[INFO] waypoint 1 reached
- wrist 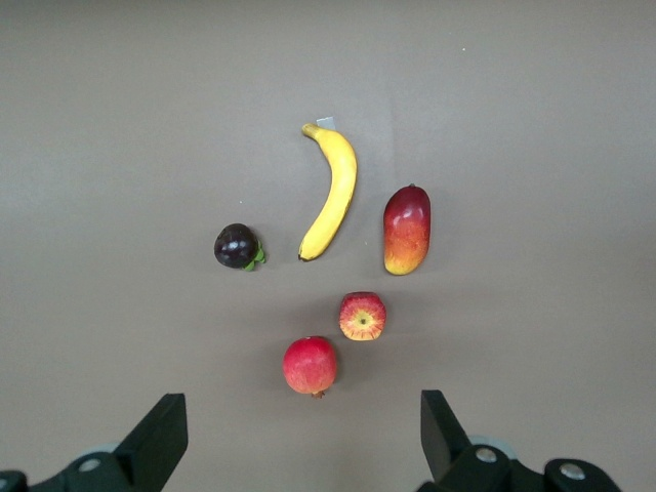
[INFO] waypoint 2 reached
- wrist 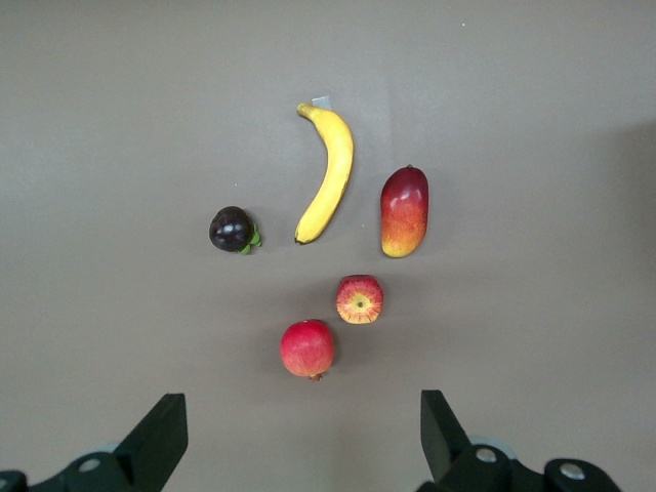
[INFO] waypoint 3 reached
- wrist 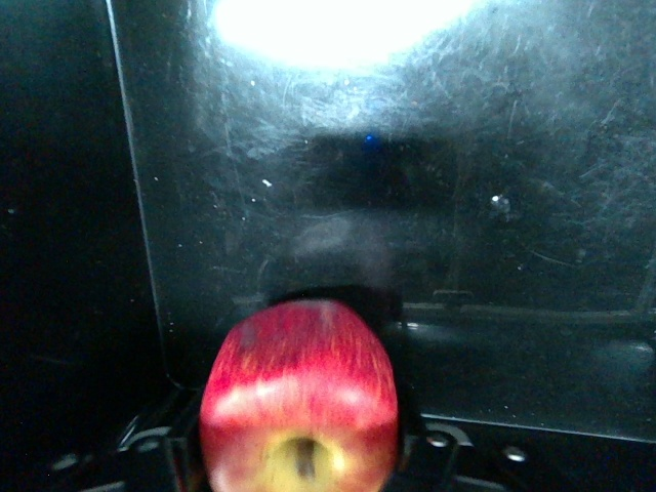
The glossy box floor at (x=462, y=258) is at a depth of 16 cm.
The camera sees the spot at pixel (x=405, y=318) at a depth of 18 cm.
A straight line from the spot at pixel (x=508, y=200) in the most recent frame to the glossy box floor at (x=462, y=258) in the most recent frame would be 3 cm long.
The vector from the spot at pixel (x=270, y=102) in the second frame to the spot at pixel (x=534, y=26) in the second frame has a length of 36 cm.
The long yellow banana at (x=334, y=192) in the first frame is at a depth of 54 cm.
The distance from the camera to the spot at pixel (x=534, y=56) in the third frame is 13 cm.
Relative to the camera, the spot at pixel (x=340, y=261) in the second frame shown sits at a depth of 58 cm.
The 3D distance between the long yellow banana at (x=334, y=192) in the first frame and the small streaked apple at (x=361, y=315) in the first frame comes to 17 cm.
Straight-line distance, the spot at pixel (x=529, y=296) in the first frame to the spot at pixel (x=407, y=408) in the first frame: 25 cm.
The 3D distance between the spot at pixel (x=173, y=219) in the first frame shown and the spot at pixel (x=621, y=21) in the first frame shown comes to 67 cm.
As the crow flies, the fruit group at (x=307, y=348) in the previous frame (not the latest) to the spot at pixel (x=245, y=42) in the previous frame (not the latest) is 42 cm.
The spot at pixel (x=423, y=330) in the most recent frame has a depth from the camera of 18 cm.
